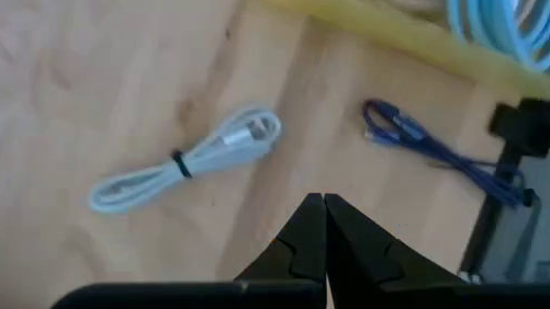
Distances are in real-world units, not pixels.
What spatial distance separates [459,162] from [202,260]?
0.196 m

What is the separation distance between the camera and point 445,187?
263 mm

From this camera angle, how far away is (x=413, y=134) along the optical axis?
0.809 ft

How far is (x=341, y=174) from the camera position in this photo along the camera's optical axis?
0.245 m

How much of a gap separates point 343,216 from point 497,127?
234 millimetres

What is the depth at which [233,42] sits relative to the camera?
221mm

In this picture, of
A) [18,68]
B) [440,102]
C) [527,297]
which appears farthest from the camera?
[440,102]

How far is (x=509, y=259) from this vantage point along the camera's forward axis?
280mm

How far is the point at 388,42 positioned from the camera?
0.231 m

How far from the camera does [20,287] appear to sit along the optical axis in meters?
0.215

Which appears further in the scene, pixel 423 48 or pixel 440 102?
pixel 440 102

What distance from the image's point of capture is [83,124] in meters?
0.210

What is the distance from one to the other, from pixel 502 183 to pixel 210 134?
0.222 m

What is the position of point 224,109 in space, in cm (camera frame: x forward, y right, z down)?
(22.5, -3.2, -2.9)

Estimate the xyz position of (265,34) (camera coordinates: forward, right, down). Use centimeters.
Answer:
(22.3, -0.6, -7.6)

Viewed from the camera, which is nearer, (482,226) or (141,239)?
(141,239)

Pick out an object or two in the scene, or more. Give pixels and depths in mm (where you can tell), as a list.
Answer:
- yellow bin [374,24]: 206 mm
- white USB cable [187,160]
- thin blue cable [429,149]

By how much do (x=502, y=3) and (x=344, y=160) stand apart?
0.421 feet
